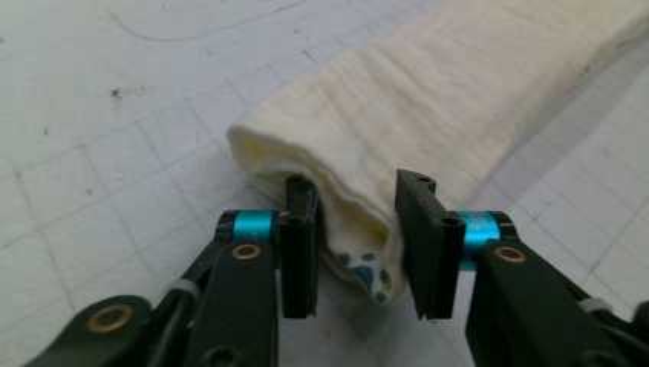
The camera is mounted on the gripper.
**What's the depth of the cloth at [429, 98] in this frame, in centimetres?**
11.1 cm.

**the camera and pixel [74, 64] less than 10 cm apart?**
No.

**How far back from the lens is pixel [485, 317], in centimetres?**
6.2 cm.

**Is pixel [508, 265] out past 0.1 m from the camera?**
No.

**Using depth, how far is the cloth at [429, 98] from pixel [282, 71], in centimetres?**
6.8 cm.

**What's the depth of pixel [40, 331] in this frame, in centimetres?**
8.8 cm.

